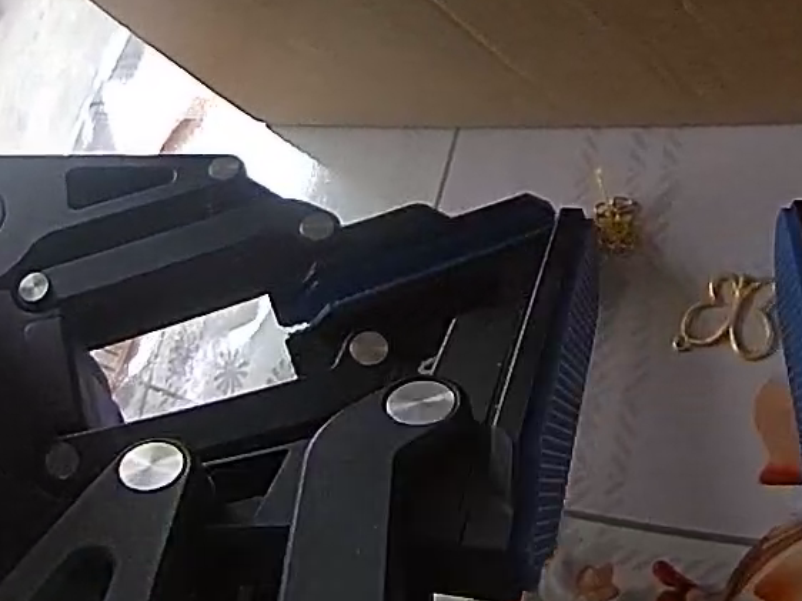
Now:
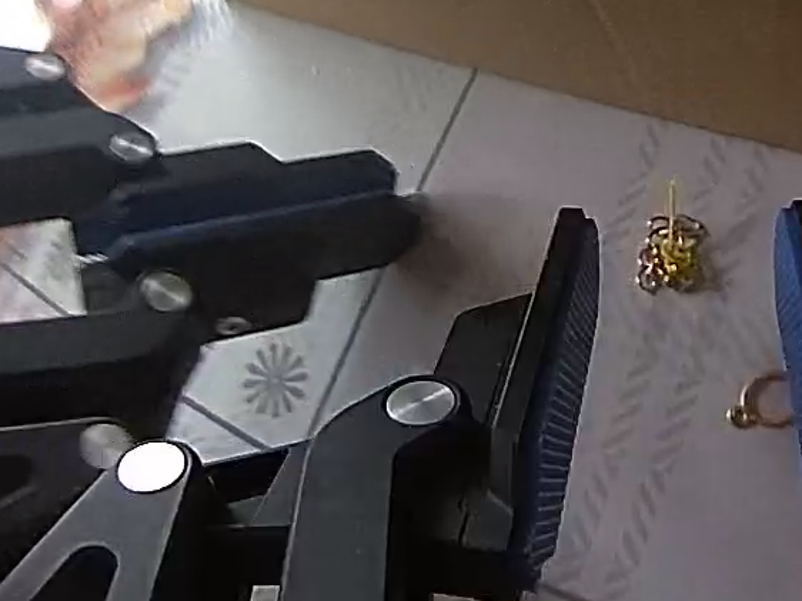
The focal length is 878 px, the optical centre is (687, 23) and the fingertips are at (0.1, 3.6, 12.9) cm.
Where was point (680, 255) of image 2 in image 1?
[620, 228]
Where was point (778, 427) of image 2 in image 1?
[712, 345]
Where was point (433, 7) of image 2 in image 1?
[408, 90]
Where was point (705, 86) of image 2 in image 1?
[613, 94]
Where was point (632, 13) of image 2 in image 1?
[519, 53]
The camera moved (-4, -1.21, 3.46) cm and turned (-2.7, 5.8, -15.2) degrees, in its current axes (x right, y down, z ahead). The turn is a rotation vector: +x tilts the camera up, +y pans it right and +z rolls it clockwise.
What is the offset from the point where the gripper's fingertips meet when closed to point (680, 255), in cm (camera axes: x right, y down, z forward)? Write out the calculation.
Match in image 1: (620, 228)
Lens distortion: small
Without the rotation = (620, 228) rotated by (2.7, -5.8, 15.2) degrees = (485, 152)
Parallax in x = 485 - 680 = -195 px
Pixels from centre = 485 - 687 = -202 px
Depth = (focal length * move right - pixels from centre * move ahead) / parallax = (878 * (-4) - (-202) * 3.46) / (-195) = (-3512 - (-698.92)) / (-195) = -2813.08 / (-195) = 14.4 cm
Right of the camera = (x - centre x) * depth / focal length = (680 - 687) * 14.4 / 878 = -0.1 cm
Down from the camera = (y - centre y) * depth / focal length = (255 - 23) * 14.4 / 878 = 3.8 cm
Offset = (right, down, depth) - fingertips = (-0.1, 3.8, 14.4) - (0.1, 3.6, 12.9) = (-0.2, 0.2, 1.5) cm
Between the fingers? maybe
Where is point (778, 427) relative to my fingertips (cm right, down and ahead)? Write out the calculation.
Match in image 1: (712, 345)
Lens distortion: large, but it mostly cancels out here
Without the rotation = (712, 345) rotated by (2.7, -5.8, 15.2) degrees = (545, 285)
Parallax in x = 545 - 778 = -233 px
Pixels from centre = 545 - 687 = -142 px
Depth = (focal length * move right - pixels from centre * move ahead) / parallax = (878 * (-4) - (-142) * 3.46) / (-233) = (-3512 - (-491.32)) / (-233) = -3020.68 / (-233) = 13.0 cm
Right of the camera ~ 1.5 cm
Down from the camera ~ 6.5 cm
Offset = (right, down, depth) - fingertips = (1.5, 6.5, 13.0) - (0.1, 3.6, 12.9) = (1.4, 2.9, 0.1) cm
Between the fingers? no
